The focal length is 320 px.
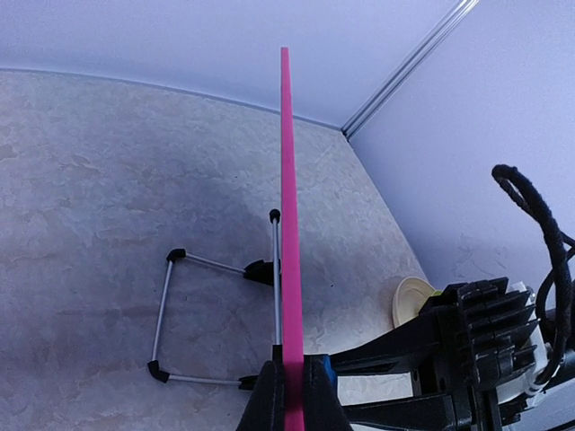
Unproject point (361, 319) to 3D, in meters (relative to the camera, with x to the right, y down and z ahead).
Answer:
(0.117, 0.165, 0.480)

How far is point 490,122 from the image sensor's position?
0.618 meters

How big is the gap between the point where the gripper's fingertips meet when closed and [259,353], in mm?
281

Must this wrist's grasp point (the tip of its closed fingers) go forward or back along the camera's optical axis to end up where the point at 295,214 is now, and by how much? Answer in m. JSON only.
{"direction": "forward", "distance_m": 0.030}

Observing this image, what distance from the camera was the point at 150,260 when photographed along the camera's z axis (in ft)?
1.121

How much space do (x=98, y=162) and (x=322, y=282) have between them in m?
0.373

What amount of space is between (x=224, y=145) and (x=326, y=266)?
0.273 metres

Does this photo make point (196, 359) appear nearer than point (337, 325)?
Yes

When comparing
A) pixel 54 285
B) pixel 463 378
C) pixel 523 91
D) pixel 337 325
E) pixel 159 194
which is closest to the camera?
pixel 463 378

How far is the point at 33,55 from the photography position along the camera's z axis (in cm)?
37.7

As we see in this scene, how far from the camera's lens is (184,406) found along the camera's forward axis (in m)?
0.266

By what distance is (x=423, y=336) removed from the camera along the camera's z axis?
0.489ft

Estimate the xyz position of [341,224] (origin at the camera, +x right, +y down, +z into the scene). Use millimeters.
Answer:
(102, 17, 600)

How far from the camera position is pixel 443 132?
0.716 meters

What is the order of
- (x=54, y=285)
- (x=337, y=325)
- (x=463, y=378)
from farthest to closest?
(x=337, y=325), (x=54, y=285), (x=463, y=378)

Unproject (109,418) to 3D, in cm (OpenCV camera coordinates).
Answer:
(-16.4, 18.6, 21.6)

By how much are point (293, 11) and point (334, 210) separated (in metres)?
0.410

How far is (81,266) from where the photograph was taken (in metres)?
0.287

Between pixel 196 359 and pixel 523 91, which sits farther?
pixel 523 91

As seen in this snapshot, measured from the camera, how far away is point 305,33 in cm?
59.4

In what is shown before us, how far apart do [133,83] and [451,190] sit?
2.437 feet

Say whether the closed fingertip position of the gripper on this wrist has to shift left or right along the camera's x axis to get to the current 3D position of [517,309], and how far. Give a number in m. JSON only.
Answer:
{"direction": "right", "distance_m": 0.072}

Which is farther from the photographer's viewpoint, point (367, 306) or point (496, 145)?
point (496, 145)

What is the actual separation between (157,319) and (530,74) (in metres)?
0.843

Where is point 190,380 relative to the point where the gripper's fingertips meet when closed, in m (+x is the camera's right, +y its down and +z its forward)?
(-0.101, 0.118, 0.191)

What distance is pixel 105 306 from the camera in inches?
11.01

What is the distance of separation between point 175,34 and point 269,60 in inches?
8.47
